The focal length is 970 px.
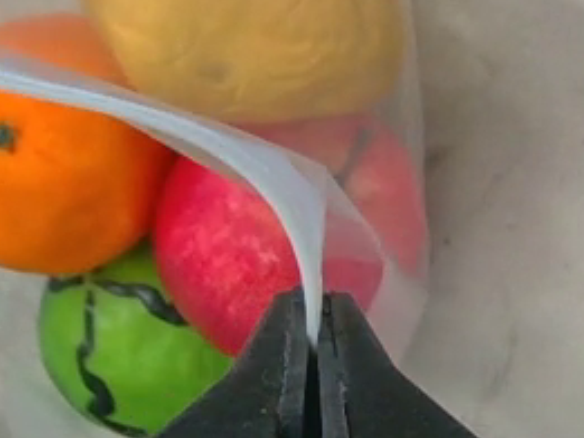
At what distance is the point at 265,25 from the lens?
0.22 m

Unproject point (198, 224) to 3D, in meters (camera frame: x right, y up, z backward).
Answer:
(-0.024, -0.001, -0.255)

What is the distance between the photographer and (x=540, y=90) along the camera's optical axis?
310 mm

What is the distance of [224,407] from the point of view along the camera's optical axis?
0.315 feet

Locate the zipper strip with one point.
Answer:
[34, 74]

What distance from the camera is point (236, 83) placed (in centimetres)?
22.6

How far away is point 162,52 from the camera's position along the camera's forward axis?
8.66 inches

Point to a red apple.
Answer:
(240, 255)

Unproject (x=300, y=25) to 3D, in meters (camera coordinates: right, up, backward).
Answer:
(0.002, 0.046, -0.226)

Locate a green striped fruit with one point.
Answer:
(121, 347)

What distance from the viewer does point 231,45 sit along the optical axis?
0.22m

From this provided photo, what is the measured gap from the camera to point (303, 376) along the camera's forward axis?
0.11m

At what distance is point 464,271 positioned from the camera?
32.6 cm
